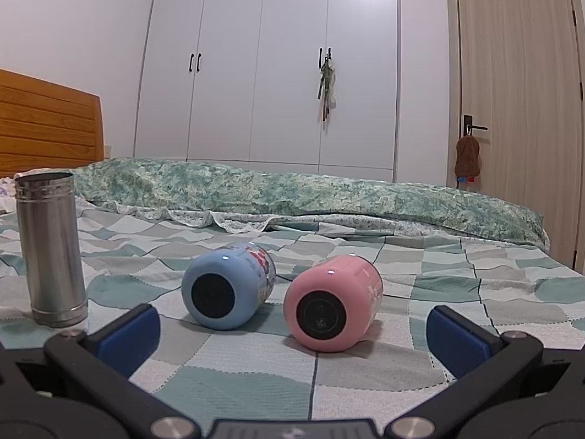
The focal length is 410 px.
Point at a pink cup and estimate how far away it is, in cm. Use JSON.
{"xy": [332, 302], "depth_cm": 35.8}
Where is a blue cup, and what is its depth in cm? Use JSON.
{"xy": [229, 285], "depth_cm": 39.7}
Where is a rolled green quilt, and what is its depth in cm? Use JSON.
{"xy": [321, 194], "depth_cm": 122.3}
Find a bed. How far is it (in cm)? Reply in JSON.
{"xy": [541, 310], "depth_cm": 44.7}
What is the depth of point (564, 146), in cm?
207.2
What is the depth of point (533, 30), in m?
2.067
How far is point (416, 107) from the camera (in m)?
2.275
